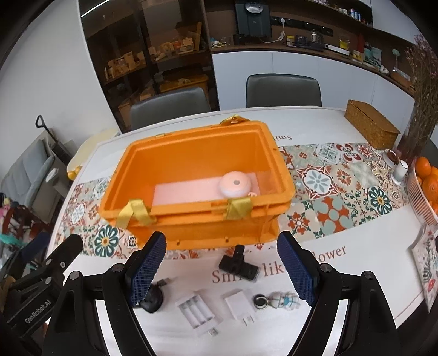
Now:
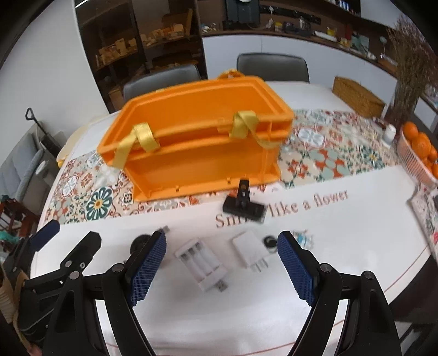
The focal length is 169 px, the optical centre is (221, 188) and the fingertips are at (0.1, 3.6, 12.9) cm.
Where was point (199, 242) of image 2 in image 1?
[196, 296]
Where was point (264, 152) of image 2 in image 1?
[261, 221]
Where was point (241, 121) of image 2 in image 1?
[234, 210]
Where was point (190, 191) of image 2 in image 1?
[190, 246]
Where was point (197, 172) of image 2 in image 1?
[196, 233]
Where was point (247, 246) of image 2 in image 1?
[237, 305]
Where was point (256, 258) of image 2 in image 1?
[244, 315]
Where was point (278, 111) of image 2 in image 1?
[278, 180]
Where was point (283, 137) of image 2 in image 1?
[281, 212]
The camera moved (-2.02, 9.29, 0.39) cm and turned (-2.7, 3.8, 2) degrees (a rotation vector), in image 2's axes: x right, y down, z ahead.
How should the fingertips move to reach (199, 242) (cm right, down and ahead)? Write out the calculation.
In image 1: (196, 296)
Lens distortion: too large to triangulate
Depth by eye: about 24.9 cm
Right of the camera: about -3.3 cm
Down from the camera: about 8.2 cm
Offset = (right, down, depth) - fingertips = (-3.3, 8.2, 24.9) - (0.1, 3.6, 12.9) = (-3.4, 4.6, 12.0) cm
Between the fingers? no
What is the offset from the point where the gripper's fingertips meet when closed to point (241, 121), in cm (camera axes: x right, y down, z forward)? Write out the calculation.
In image 1: (234, 210)
Lens distortion: small
With the camera's turn undone = (234, 210) rotated by (2.7, -3.8, -2) degrees = (223, 202)
Parallax in y = 202 - 121 = 81 px
Pixels from centre = 202 - 188 = 14 px
Depth = (focal length * move down - pixels from centre * move ahead) / parallax = (169 * 9.29 - 14 * 0.39) / 81 = (1570.01 - 5.46) / 81 = 1564.55 / 81 = 19.3 cm
Right of the camera: about 2.4 cm
Down from the camera: about -8.1 cm
Offset = (right, down, depth) - fingertips = (2.4, -8.1, 19.3) - (0.1, 3.6, 12.9) = (2.3, -11.7, 6.4) cm
Between the fingers? no
